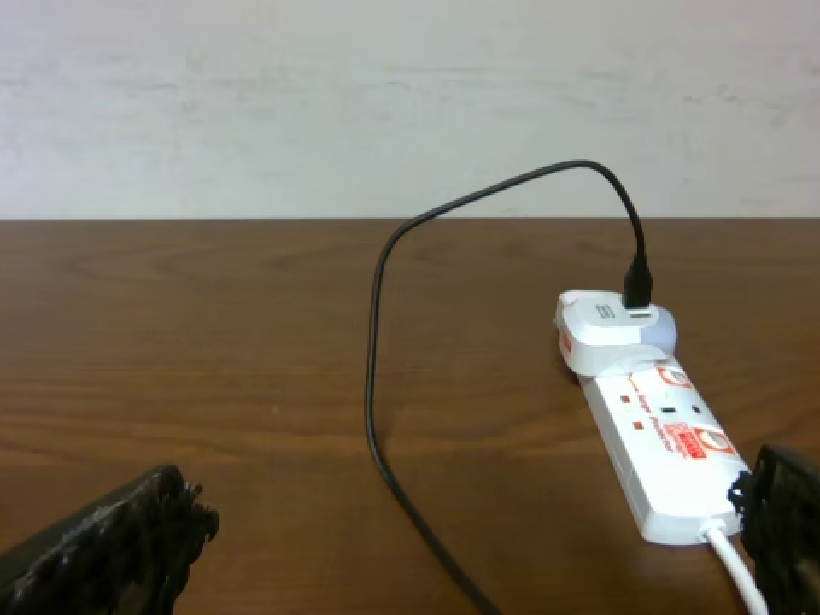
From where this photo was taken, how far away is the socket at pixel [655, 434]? 303 mm
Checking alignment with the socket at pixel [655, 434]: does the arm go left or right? right
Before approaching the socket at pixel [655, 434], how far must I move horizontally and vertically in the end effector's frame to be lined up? 109 mm right / 119 mm down
